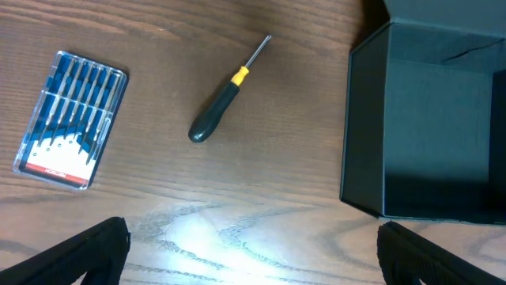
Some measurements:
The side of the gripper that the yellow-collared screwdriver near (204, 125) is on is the left.
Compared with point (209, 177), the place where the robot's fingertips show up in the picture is lower.
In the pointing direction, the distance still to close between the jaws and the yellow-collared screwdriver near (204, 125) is 0.182 m.
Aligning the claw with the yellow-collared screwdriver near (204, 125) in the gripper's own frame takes 0.053 m left and 0.031 m down.
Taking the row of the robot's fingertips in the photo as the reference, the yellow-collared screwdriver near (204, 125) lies above it.
